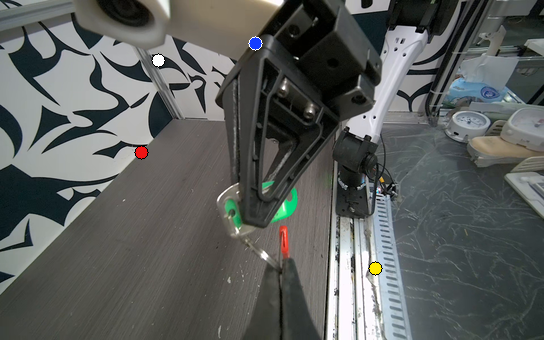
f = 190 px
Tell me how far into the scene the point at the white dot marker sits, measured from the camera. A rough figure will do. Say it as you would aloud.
thirty inches
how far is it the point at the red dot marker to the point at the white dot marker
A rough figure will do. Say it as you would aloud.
fourteen inches
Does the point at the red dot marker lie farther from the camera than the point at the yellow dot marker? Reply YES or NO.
YES
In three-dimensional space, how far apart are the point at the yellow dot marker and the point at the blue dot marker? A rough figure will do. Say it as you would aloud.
sixteen inches
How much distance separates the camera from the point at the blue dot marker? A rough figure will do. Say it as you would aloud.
four inches
